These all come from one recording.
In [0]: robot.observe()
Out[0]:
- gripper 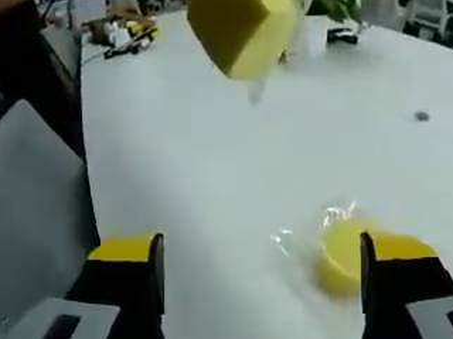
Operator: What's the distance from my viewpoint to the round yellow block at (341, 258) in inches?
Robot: About 10.6 inches.
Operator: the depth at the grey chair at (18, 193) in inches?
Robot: About 12.4 inches.
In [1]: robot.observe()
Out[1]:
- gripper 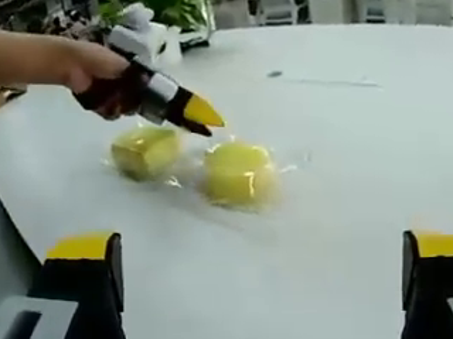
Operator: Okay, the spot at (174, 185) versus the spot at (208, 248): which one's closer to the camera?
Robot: The spot at (208, 248).
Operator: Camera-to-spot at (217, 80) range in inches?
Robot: About 27.8 inches.
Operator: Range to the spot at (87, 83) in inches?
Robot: About 12.8 inches.
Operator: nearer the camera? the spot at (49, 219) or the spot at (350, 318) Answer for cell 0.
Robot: The spot at (350, 318).
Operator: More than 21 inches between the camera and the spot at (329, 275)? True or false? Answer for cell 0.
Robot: False.
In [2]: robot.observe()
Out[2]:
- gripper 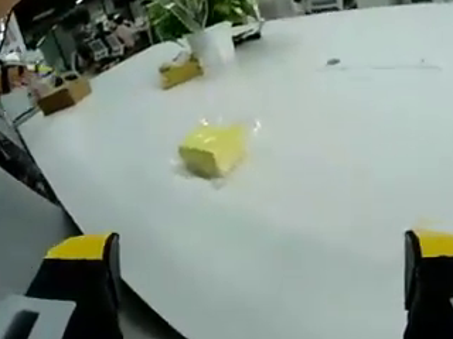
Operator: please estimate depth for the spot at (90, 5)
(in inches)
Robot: About 188.8 inches.
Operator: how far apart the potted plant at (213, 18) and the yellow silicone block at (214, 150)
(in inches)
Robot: About 23.9 inches.
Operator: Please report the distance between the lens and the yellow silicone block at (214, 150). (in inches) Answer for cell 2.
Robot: About 16.0 inches.
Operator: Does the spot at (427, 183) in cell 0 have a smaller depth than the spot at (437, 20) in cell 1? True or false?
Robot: True.
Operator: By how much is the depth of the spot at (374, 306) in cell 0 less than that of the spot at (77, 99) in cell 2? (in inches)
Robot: 47.4 inches.
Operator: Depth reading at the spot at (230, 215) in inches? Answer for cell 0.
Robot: About 15.2 inches.
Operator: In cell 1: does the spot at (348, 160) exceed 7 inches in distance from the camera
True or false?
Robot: True.
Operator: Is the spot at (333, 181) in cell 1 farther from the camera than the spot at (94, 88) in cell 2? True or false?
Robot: False.
